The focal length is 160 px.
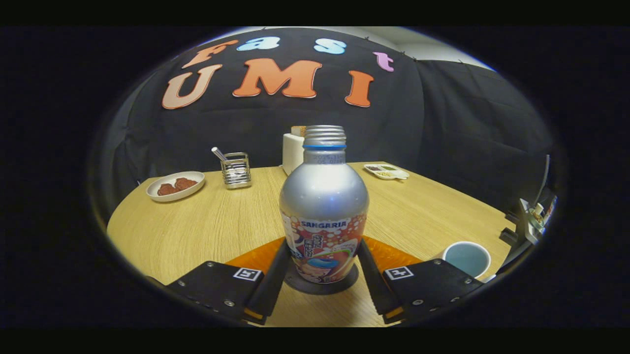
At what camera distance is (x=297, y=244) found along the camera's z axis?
109mm

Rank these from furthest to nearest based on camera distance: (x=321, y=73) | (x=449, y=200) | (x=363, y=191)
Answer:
(x=321, y=73) > (x=449, y=200) > (x=363, y=191)

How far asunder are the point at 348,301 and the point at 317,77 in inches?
28.03

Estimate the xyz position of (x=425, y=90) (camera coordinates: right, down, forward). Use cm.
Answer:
(59.5, -59.3, 59.1)

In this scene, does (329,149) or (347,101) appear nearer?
(329,149)

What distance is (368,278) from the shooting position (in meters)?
0.089

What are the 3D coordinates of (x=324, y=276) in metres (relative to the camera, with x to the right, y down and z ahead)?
(0.005, 0.092, 0.119)

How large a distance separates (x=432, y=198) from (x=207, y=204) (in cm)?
54.7

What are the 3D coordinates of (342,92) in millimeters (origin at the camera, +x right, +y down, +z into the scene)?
(97, -420, 544)

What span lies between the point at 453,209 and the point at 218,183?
0.631m

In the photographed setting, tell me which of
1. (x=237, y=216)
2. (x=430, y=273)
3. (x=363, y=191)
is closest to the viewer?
(x=430, y=273)

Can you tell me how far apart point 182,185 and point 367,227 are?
46.9 cm

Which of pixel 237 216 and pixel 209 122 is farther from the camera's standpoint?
pixel 209 122

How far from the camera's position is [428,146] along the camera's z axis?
2.377ft

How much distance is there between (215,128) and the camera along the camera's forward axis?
0.477m

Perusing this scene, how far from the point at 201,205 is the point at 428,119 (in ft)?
3.439

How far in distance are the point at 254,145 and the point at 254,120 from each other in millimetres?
112

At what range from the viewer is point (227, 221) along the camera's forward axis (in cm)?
23.9

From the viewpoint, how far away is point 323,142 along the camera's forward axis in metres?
0.097

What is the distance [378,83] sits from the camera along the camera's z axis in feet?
1.818

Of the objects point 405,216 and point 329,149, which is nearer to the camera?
point 329,149

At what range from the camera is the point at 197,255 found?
15.4 cm

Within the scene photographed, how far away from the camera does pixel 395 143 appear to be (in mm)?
731
